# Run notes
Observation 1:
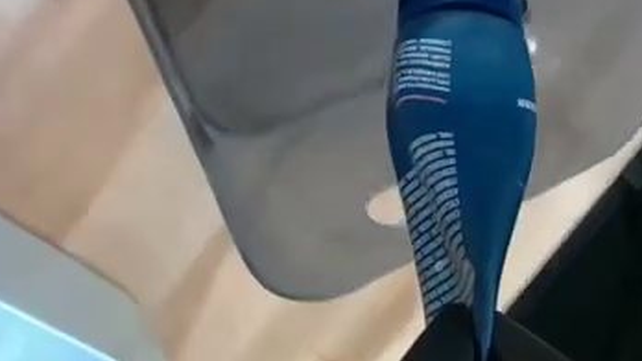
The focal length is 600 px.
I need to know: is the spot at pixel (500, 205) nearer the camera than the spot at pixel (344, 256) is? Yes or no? yes
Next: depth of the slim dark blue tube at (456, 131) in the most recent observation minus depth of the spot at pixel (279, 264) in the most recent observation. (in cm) -14.4 centimeters
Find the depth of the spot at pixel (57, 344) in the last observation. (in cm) 22.7 centimeters
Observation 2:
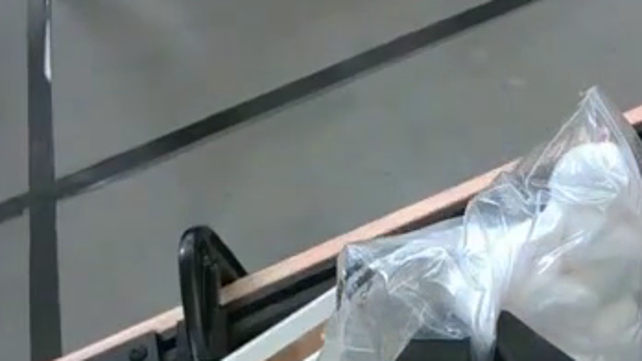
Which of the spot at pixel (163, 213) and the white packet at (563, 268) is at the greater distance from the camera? the spot at pixel (163, 213)
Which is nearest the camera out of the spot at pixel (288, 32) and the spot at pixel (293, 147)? the spot at pixel (293, 147)
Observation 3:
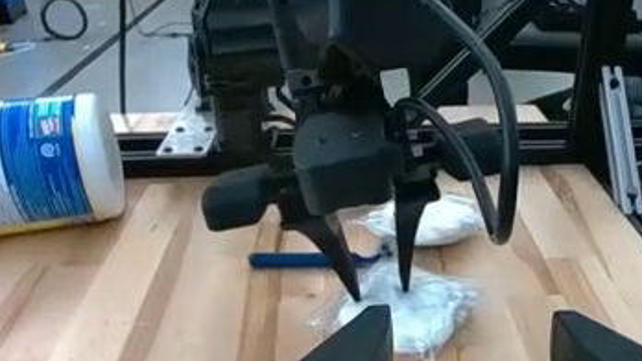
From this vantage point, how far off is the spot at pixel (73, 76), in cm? 354.9 centimeters
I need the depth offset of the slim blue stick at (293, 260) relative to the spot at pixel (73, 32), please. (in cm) -384.5 centimeters
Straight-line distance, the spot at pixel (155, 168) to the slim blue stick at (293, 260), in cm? 21.7 centimeters
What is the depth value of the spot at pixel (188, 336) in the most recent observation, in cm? 41.5 centimeters
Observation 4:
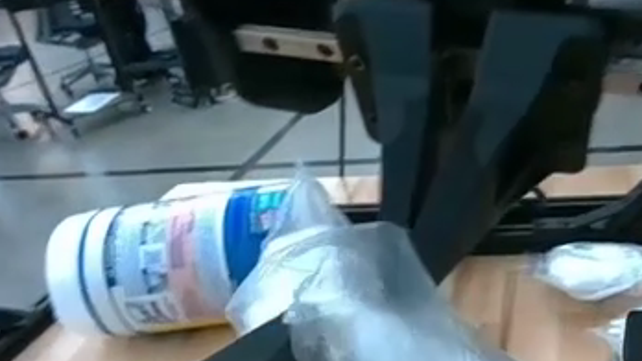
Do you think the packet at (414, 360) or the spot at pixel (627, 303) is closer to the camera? the packet at (414, 360)
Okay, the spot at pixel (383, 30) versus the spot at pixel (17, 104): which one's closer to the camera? the spot at pixel (383, 30)
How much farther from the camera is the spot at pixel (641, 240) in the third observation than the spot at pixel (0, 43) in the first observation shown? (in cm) 29.8 centimeters
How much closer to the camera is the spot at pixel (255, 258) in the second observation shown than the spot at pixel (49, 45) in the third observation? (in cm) 271.7 centimeters
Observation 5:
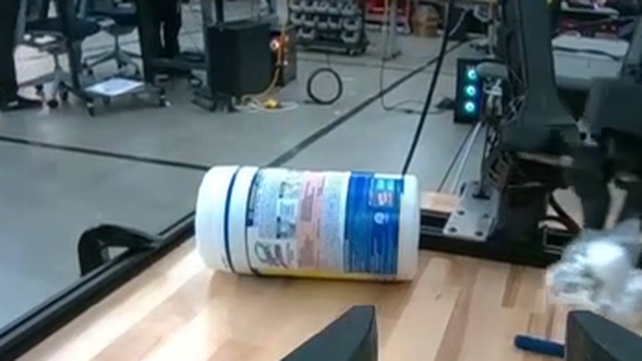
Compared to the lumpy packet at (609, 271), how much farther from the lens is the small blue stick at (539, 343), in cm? 11.3 centimeters
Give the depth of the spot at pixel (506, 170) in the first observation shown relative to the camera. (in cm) 10.6 centimeters
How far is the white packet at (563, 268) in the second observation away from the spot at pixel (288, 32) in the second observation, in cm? 180.6 centimeters
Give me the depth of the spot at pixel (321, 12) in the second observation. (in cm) 186.7 centimeters
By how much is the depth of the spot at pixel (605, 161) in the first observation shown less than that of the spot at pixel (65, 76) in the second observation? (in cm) 171.1 centimeters
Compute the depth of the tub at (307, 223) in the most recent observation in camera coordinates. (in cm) 56.5 centimeters
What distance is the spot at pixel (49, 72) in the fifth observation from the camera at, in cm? 439.9 centimeters
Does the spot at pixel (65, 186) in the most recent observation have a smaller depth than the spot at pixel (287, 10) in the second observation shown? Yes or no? no
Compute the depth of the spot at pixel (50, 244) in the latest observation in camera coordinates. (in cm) 255.7 centimeters
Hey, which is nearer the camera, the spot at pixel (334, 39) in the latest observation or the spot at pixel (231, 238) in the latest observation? the spot at pixel (231, 238) in the latest observation
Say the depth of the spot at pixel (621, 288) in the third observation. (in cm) 42.1 centimeters
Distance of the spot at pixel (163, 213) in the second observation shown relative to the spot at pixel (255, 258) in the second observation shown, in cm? 30.9 centimeters
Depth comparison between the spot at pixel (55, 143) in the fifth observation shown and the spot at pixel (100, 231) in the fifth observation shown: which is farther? the spot at pixel (55, 143) in the fifth observation shown
